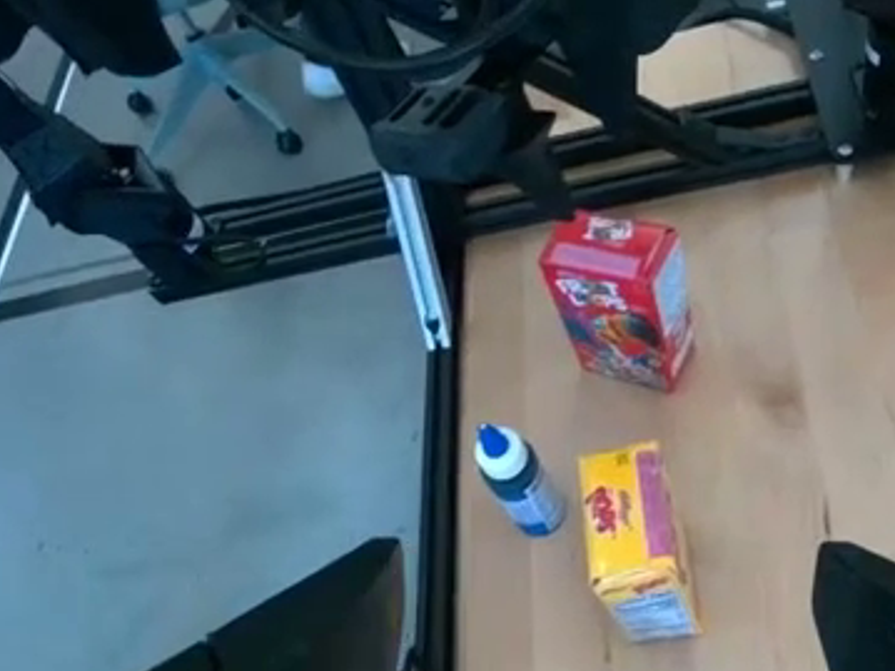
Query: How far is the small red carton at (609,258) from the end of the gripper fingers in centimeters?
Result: about 37.6 cm
